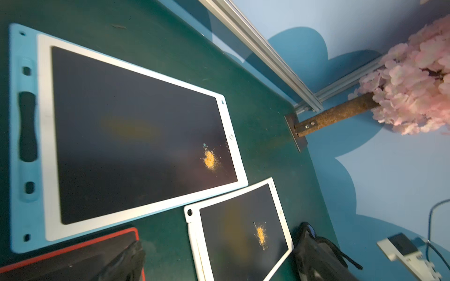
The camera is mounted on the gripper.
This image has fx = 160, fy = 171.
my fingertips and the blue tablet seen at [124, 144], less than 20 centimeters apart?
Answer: yes
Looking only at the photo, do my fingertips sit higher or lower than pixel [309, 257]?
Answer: higher
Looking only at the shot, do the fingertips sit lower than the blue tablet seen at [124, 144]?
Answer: yes
